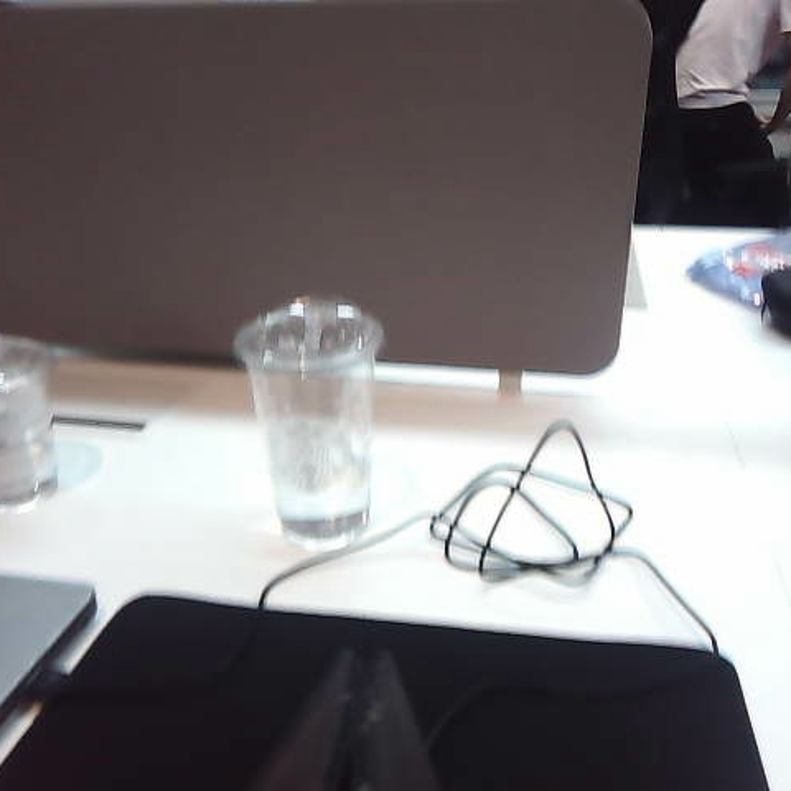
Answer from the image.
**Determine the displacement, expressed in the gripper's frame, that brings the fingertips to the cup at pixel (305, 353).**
Left by 81 mm, then down by 141 mm, then forward by 346 mm

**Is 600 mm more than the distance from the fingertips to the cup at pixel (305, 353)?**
Yes

